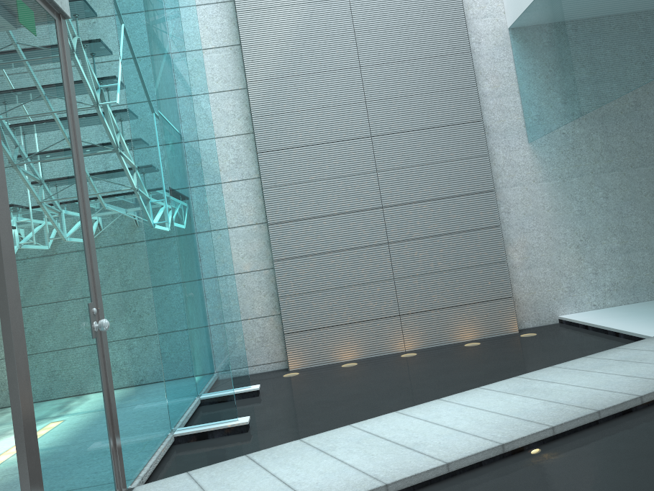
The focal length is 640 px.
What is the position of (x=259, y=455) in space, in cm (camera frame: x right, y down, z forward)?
(-31, 95, 295)

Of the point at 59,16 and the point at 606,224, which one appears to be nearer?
the point at 59,16

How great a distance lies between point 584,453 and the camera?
2.50 m

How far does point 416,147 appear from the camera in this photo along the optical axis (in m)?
5.49

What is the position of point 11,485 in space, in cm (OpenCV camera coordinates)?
(-150, 114, 311)

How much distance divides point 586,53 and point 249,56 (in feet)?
8.93

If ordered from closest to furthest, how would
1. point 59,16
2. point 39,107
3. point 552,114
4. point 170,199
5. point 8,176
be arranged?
point 8,176
point 39,107
point 59,16
point 170,199
point 552,114

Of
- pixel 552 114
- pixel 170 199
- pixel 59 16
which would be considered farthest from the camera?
pixel 552 114

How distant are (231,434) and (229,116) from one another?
2978 millimetres

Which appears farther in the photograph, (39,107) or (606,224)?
(606,224)

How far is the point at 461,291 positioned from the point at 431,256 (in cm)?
39

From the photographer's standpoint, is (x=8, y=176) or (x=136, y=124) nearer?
(x=8, y=176)

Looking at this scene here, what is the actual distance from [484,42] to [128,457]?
15.2ft

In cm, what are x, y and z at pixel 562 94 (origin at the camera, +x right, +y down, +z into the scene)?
(183, -117, 489)

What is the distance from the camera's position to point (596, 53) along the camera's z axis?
14.0 ft

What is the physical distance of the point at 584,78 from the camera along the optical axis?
449 cm

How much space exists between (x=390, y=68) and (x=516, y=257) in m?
2.02

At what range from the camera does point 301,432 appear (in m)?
3.45

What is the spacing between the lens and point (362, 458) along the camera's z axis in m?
2.67

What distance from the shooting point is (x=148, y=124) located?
12.1 ft

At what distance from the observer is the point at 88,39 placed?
3085 mm

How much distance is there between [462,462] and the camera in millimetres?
2486

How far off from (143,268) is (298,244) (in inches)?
79.8
